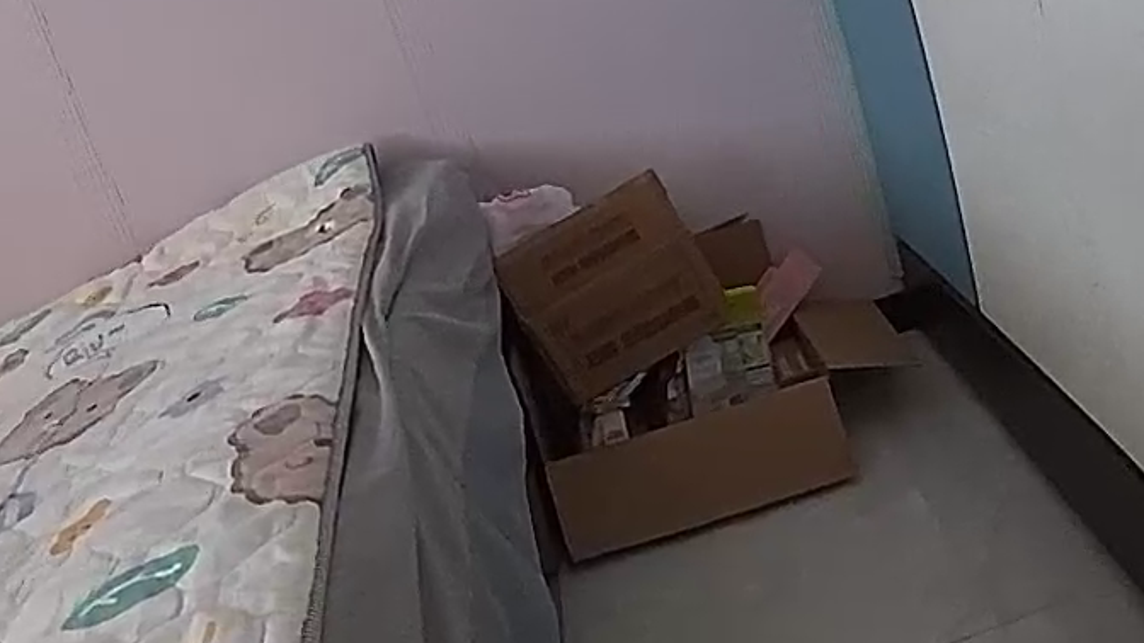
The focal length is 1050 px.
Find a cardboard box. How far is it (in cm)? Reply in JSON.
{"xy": [610, 288], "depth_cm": 149.3}
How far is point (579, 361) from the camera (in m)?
1.526
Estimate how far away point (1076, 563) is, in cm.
114.7
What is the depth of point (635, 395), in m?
1.588
